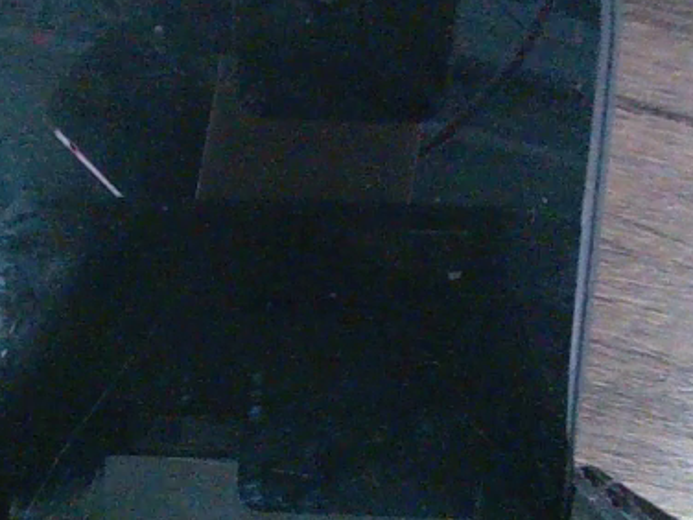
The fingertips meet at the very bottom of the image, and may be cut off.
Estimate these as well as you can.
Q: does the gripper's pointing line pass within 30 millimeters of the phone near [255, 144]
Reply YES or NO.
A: NO
